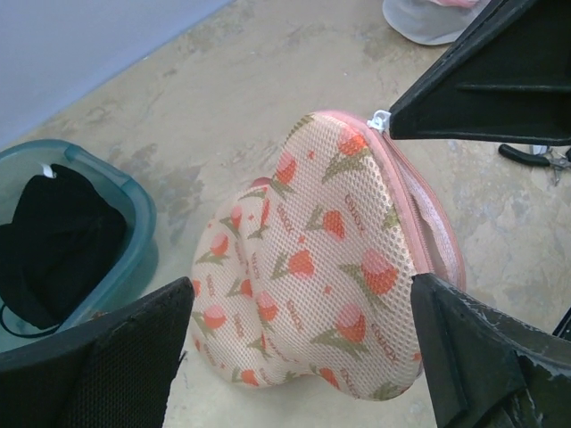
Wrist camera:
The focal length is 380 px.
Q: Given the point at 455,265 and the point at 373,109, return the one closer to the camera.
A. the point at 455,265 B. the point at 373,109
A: A. the point at 455,265
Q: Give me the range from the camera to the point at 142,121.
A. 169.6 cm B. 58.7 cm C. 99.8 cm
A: B. 58.7 cm
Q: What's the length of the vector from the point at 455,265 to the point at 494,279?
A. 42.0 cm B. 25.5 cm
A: B. 25.5 cm
